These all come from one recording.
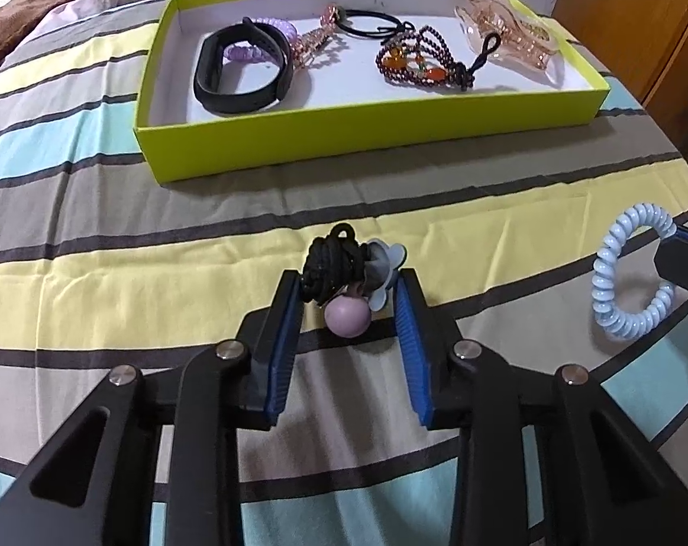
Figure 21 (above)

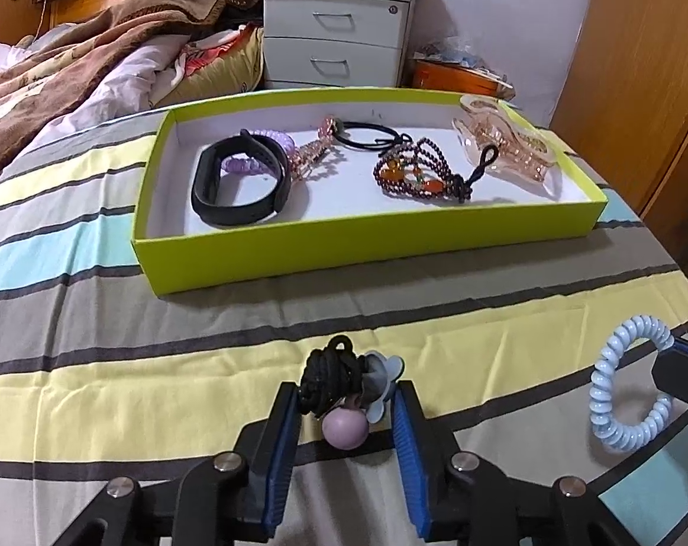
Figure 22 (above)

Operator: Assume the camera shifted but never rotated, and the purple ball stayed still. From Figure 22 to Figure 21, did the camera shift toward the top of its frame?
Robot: no
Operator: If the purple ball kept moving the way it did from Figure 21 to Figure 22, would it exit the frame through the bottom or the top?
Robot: the bottom
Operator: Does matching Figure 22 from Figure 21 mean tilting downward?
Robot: no
